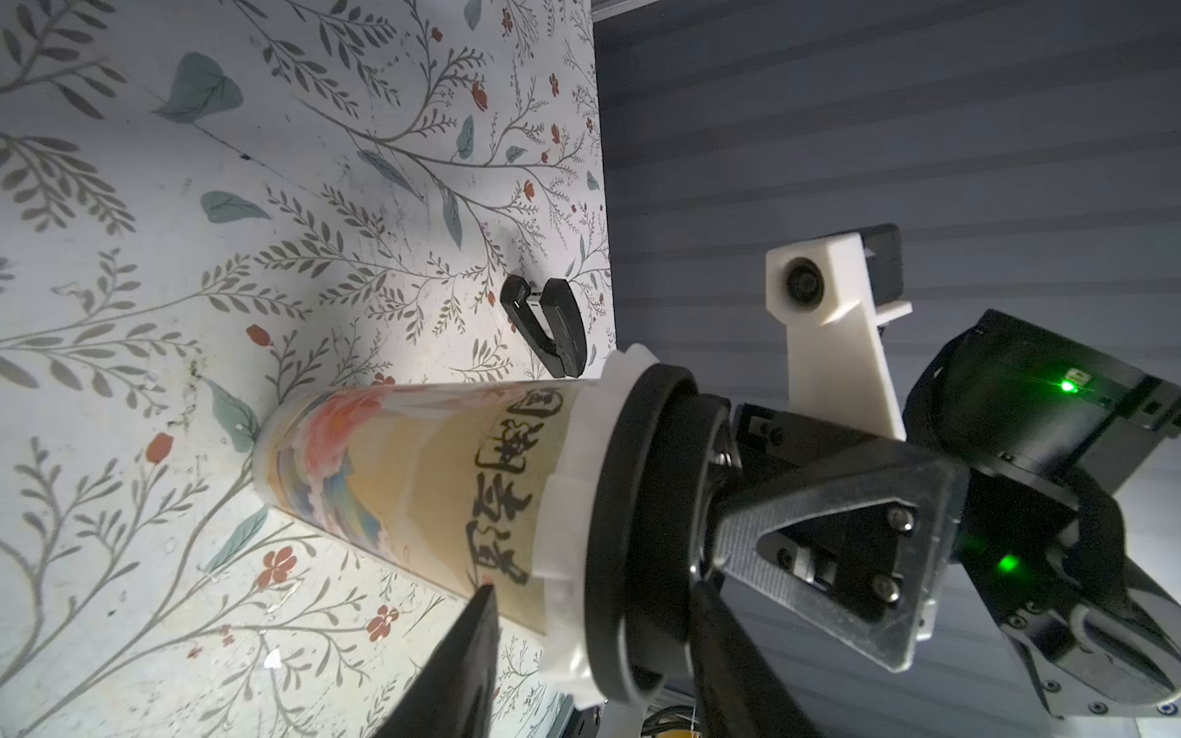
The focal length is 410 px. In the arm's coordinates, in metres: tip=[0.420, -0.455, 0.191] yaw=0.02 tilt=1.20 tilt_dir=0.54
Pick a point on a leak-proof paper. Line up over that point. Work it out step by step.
Leak-proof paper: at (571, 511)
Spot straight below the gripper: (589, 603)
Error right in the image ≈ -0.005 m
Error up in the image ≈ 0.020 m
Image right, in the arm's axes = (cos(yaw), sin(yaw)) = (cos(0.02), sin(0.02)) = (1.000, 0.020)
Image up, in the arm's axes = (-sin(yaw), cos(yaw)) = (-0.020, 1.000)
Move = error right * image right + error up * image up = -0.005 * (1.000, 0.020) + 0.020 * (-0.020, 1.000) = (-0.005, 0.020) m
Goal = tip + move = (0.420, -0.455) + (-0.005, 0.020) = (0.415, -0.435) m
Length of the move = sqrt((-0.005)^2 + 0.020^2) = 0.021 m
Already lined up (within 0.02 m)? 0.021 >= 0.02, so no
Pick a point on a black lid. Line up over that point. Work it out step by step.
Black lid: at (639, 531)
Spot straight below the gripper: (589, 603)
Error right in the image ≈ 0.000 m
Error up in the image ≈ 0.017 m
Image right, in the arm's axes = (cos(yaw), sin(yaw)) = (cos(0.02), sin(0.02)) = (1.000, 0.020)
Image up, in the arm's axes = (-sin(yaw), cos(yaw)) = (-0.020, 1.000)
Move = error right * image right + error up * image up = 0.000 * (1.000, 0.020) + 0.017 * (-0.020, 1.000) = (0.000, 0.017) m
Goal = tip + move = (0.420, -0.455) + (0.000, 0.017) = (0.420, -0.438) m
Length of the move = sqrt(0.000^2 + 0.017^2) = 0.017 m
Already lined up (within 0.02 m)? 0.017 < 0.02, so yes
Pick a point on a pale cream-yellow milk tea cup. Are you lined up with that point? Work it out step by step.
Pale cream-yellow milk tea cup: at (409, 474)
Spot straight below the gripper: (589, 603)
Error right in the image ≈ 0.002 m
Error up in the image ≈ 0.022 m
Image right, in the arm's axes = (cos(yaw), sin(yaw)) = (cos(0.02), sin(0.02)) = (1.000, 0.020)
Image up, in the arm's axes = (-sin(yaw), cos(yaw)) = (-0.020, 1.000)
Move = error right * image right + error up * image up = 0.002 * (1.000, 0.020) + 0.022 * (-0.020, 1.000) = (0.002, 0.022) m
Goal = tip + move = (0.420, -0.455) + (0.002, 0.022) = (0.422, -0.433) m
Length of the move = sqrt(0.002^2 + 0.022^2) = 0.022 m
Lined up (within 0.02 m)? 0.022 >= 0.02, so no
